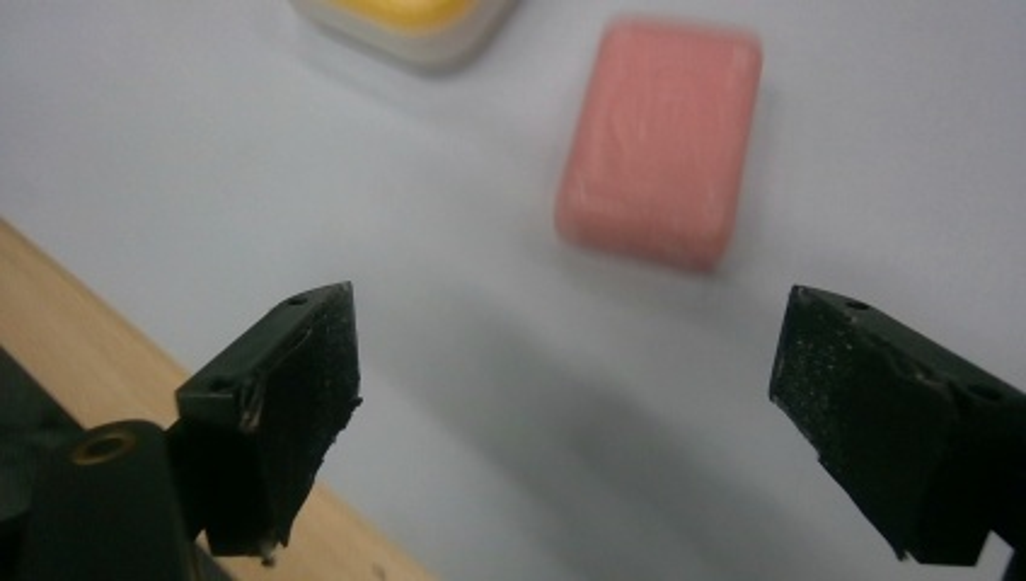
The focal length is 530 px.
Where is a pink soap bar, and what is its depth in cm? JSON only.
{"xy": [647, 204], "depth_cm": 15.1}
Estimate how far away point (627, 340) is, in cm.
17.0
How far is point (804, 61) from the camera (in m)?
0.192
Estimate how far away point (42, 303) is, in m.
0.202
